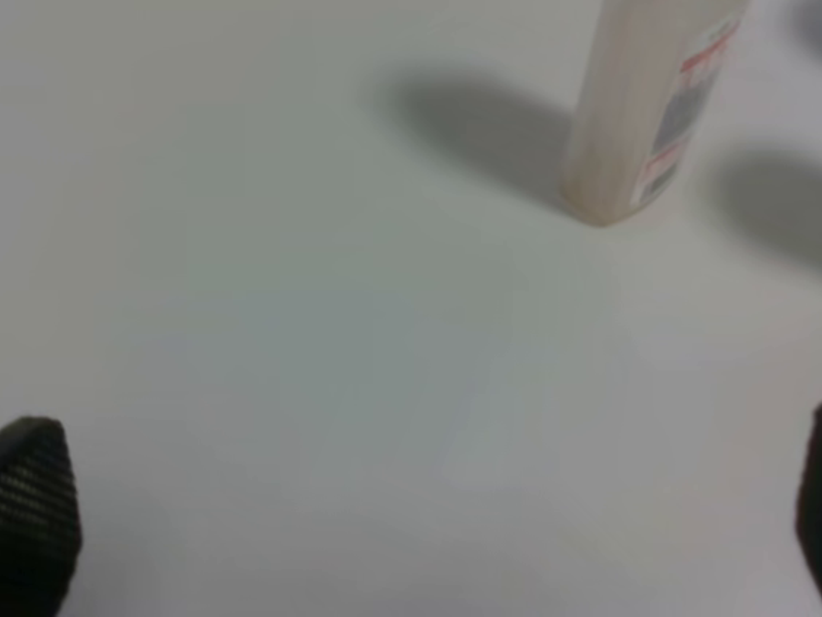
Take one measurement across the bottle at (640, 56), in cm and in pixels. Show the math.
Physical size ≈ 5.5 cm
Edges: (595, 37), (713, 88)
Size in the image = √((713 - 595)² + (88 - 37)²) = 129 px
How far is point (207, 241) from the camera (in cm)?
40.6
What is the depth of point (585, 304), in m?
0.385
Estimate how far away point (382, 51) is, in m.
0.495
